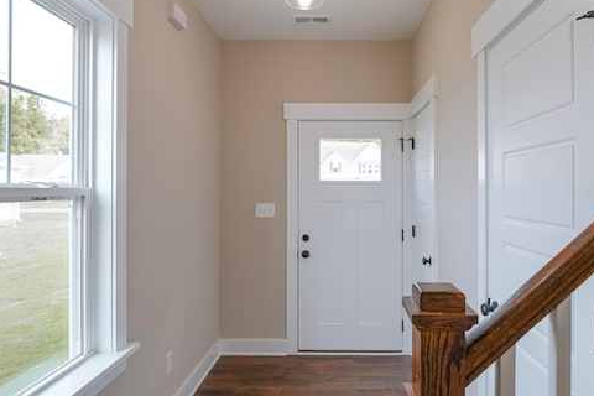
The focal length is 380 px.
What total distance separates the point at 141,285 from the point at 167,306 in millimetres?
363

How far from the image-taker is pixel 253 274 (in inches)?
128

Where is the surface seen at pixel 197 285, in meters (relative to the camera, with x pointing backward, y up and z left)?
(-2.79, -0.62, 0.69)

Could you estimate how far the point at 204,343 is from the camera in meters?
2.96

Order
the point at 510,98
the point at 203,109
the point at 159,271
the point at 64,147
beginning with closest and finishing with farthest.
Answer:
1. the point at 510,98
2. the point at 64,147
3. the point at 159,271
4. the point at 203,109

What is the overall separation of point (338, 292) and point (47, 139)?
92.6 inches

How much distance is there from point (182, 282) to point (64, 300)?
36.2 inches

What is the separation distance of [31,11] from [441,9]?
6.73 feet

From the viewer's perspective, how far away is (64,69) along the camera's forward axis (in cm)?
162

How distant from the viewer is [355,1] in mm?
2481

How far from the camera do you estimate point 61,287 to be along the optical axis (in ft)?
5.31

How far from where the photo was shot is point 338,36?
3.05 metres

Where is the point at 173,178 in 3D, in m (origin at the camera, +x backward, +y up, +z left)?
(-2.39, 0.12, 0.74)

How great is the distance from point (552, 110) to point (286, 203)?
231 centimetres

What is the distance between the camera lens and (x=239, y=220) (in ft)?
10.7

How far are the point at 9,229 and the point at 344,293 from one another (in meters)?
2.38

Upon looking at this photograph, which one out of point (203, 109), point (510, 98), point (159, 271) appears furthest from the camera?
point (203, 109)

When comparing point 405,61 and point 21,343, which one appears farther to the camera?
point 405,61

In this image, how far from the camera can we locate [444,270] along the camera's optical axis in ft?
7.19

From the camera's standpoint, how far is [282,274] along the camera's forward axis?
10.6 ft

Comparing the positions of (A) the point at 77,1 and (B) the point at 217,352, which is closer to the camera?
(A) the point at 77,1

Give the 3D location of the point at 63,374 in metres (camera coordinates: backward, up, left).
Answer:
(-1.57, -0.67, 0.88)
